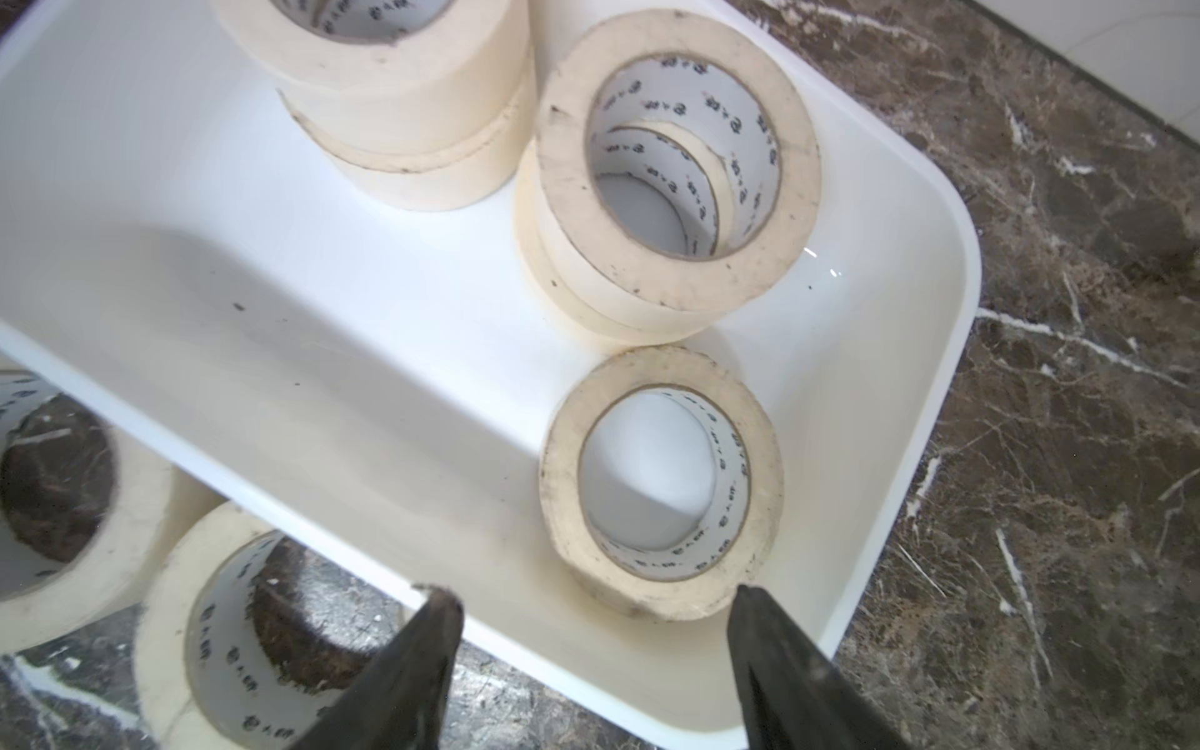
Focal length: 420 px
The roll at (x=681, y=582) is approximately 11.4 centimetres in width.
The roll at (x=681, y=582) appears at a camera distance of 18.7 centimetres.
